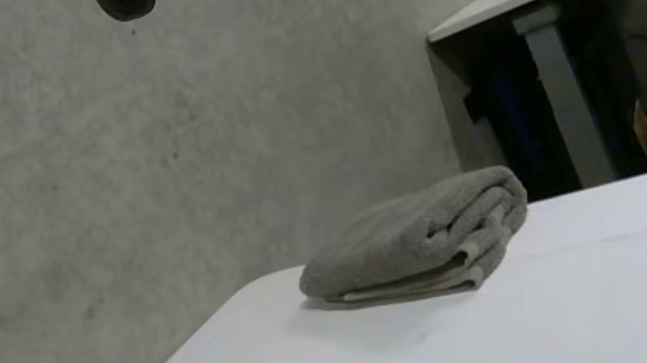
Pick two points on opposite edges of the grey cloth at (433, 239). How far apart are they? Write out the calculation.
Actual size ≈ 24.6 cm
Opposite edges: (302, 273), (523, 217)
Size in pixels = √((523 - 302)² + (273 - 217)²) = 228 px
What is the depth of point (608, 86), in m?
1.835
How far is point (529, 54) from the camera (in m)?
1.911
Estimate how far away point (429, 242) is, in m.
0.613
